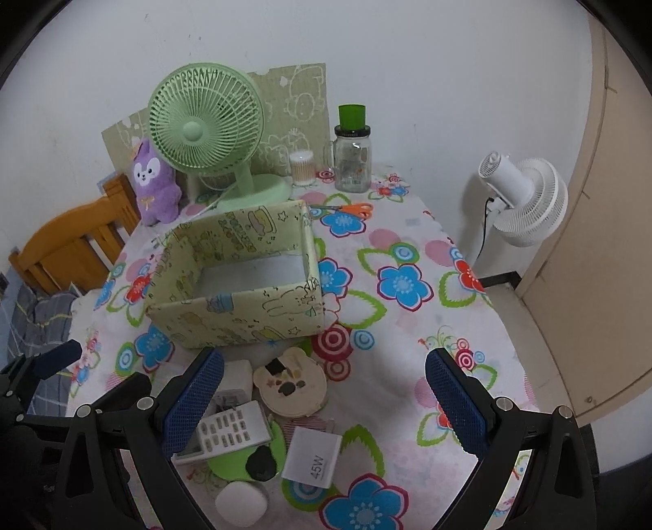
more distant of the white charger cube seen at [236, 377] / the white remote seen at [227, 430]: white charger cube
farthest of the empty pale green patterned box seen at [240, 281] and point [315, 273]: empty pale green patterned box seen at [240, 281]
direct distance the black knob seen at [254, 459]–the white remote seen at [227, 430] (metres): 0.04
